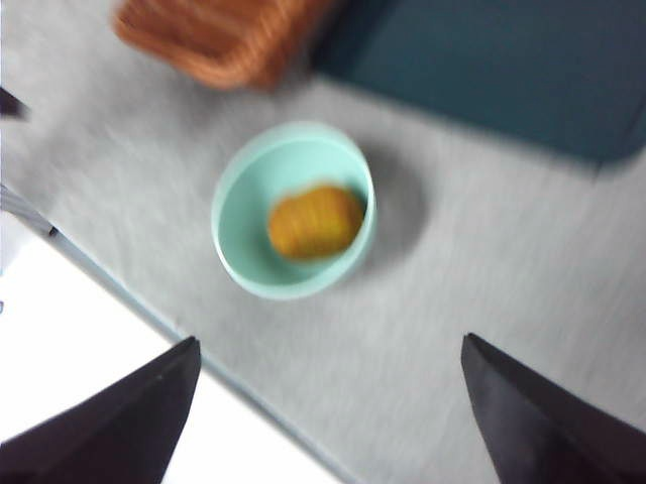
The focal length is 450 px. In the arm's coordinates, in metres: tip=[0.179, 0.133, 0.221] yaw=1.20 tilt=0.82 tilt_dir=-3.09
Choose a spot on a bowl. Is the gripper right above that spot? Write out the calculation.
Bowl: pixel (243, 223)
Where the gripper would land: (452, 388)
Gap right in the picture ≈ -0.134 m
Gap up in the picture ≈ 0.114 m
Picture right, in the arm's axes = (cos(yaw), sin(yaw)) = (cos(1.20), sin(1.20)) = (0.362, 0.932)
Picture up, in the arm's axes = (-sin(yaw), cos(yaw)) = (-0.932, 0.362)
Move = gap right · picture right + gap up · picture up = -0.134 · (0.362, 0.932) + 0.114 · (-0.932, 0.362) = (-0.155, -0.084) m
Target = tip + move = (0.179, 0.133) + (-0.155, -0.084) = (0.024, 0.049) m
Length of the move = √((-0.155)² + (-0.084)²) = 0.176 m
Lined up (within 0.02 m)? 0.176 ≥ 0.02, so no
